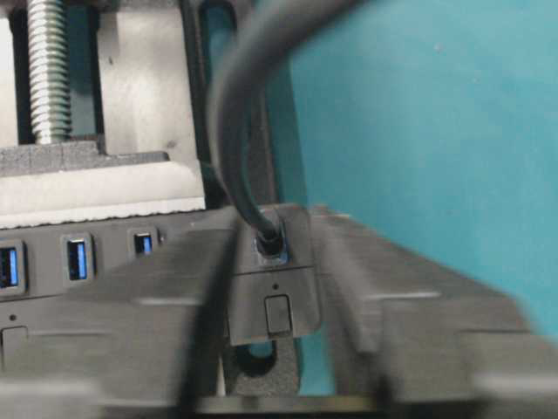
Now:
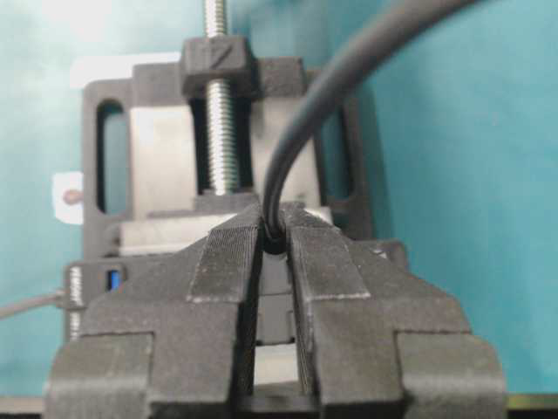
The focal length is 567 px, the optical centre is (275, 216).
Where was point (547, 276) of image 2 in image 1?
[505, 246]
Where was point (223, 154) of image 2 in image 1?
[49, 86]
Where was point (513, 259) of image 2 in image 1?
[462, 225]
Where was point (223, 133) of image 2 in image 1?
[49, 54]
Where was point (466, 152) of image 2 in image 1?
[403, 86]
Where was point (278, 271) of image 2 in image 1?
[122, 255]
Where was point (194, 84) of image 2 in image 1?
out of view
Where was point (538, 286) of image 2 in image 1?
[493, 259]
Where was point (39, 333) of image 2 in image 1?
out of view
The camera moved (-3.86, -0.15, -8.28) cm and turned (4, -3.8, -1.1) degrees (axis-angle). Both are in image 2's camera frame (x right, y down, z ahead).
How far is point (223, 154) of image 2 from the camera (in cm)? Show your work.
In image 1: (49, 86)
Lens distortion: small
Without the rotation = (49, 86) rotated by (-4, 3.8, 1.1) degrees = (96, 126)
Parallax in x = 96 − 223 = -127 px
Pixels from centre = 96 − 275 = -179 px
Depth = (focal length × move right − pixels from centre × move ahead) ÷ parallax = (567 × (-3.86) − (-179) × (-8.28)) ÷ (-127) = (-2188.62 − 1482.12) ÷ (-127) = -3670.74 ÷ (-127) = 28.9 cm
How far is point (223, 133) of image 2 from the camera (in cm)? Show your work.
In image 1: (49, 54)
Lens distortion: small
Without the rotation = (49, 54) rotated by (-4, 3.8, 1.1) degrees = (98, 96)
Parallax in x = 98 − 223 = -125 px
Pixels from centre = 98 − 275 = -177 px
Depth = (focal length × move right − pixels from centre × move ahead) ÷ parallax = (567 × (-3.86) − (-177) × (-8.28)) ÷ (-125) = (-2188.62 − 1465.56) ÷ (-125) = -3654.18 ÷ (-125) = 29.2 cm
